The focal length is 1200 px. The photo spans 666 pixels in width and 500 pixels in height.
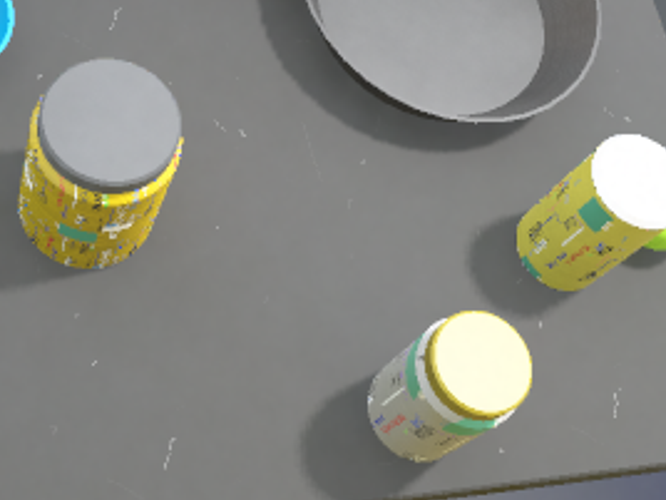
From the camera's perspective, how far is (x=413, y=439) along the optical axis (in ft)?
2.45

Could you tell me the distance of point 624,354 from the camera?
862 millimetres

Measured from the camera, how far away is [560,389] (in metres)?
0.84

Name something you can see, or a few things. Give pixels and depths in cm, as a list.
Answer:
- jar (451, 386): 68.6 cm
- can (602, 212): 76.5 cm

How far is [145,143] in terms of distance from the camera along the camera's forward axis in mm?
670
